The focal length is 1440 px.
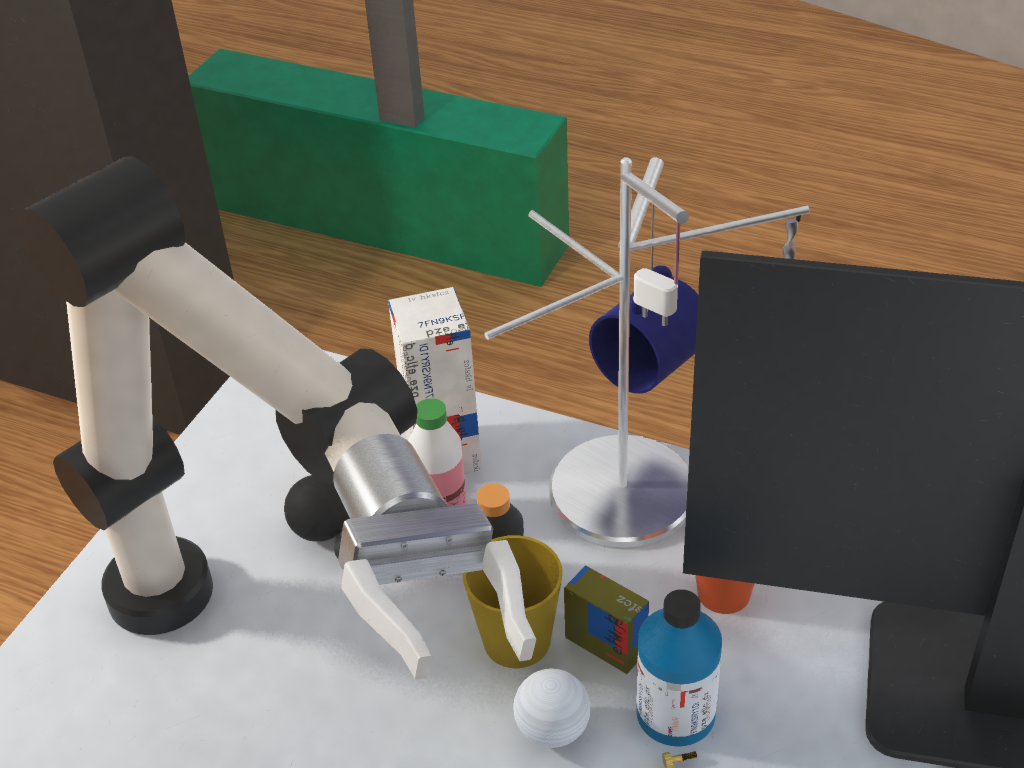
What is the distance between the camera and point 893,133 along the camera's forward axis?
3627 millimetres

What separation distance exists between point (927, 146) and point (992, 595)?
2.606m

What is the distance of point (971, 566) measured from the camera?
1.166 m

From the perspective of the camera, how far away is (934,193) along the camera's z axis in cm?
343.1

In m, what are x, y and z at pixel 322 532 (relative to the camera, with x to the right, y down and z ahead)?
(-0.185, 0.145, 1.405)

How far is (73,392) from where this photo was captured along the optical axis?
2.988m

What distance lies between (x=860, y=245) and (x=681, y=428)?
2.428ft

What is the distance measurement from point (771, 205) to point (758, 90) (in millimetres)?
520

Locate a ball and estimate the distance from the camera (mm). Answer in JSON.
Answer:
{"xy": [551, 708], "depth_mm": 1210}

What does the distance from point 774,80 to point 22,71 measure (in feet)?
6.907

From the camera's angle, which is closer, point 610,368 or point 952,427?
point 952,427

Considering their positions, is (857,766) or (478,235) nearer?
(857,766)

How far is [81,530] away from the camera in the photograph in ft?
9.018

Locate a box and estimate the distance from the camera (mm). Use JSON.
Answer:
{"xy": [439, 361], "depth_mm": 1388}

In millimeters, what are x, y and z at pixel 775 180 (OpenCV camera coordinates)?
(642, -496, 3499)

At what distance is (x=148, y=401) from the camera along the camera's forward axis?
1.177 m

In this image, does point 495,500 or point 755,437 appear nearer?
point 755,437

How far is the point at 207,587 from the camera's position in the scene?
1.377 m

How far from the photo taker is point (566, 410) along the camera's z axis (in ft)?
9.627
